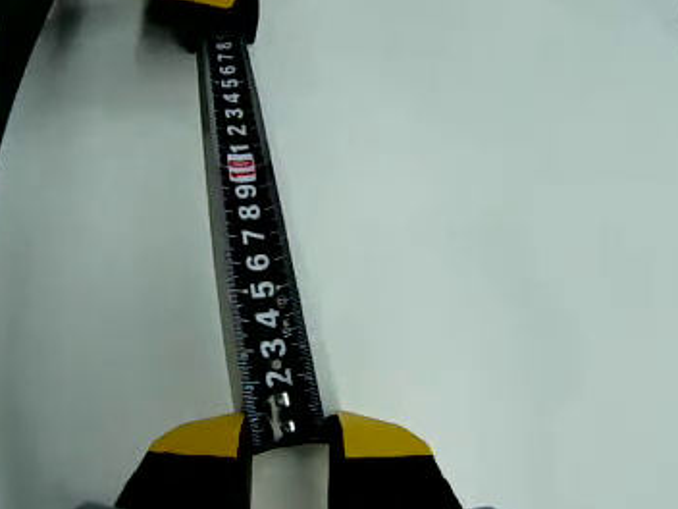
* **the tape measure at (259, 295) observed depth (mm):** 126
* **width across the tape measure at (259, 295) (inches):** 1
